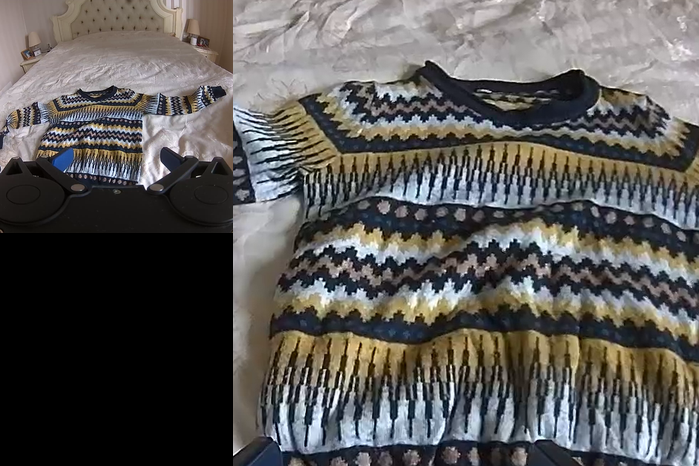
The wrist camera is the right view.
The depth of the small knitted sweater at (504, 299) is 406 millimeters.
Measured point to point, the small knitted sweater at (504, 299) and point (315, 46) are 426 millimeters apart.
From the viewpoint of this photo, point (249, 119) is 518 millimeters away.
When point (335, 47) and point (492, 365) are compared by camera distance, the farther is point (335, 47).
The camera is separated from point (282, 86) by 591 millimeters.
